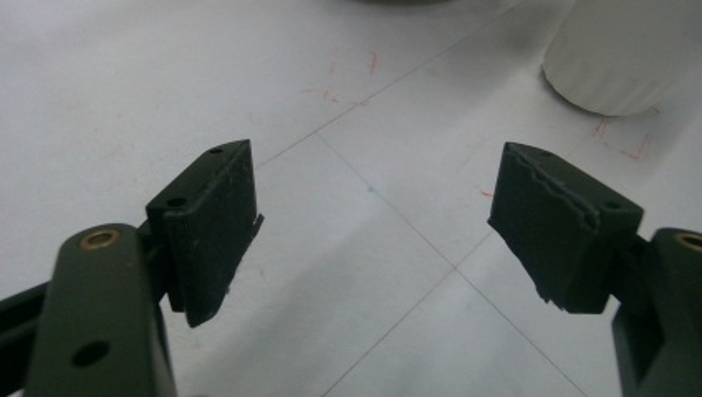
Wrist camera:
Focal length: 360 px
As far as I can tell, the cup near (625,58) is 16 centimetres from the camera.
In this image, the depth of point (83,131) is roughly 16 centimetres.
Given point (232,105) and point (207,248), the farther one from the lens is point (232,105).
Of point (293,282) and point (356,199), the one nearer the lens is point (293,282).
Point (224,80) is at a depth of 19 centimetres.
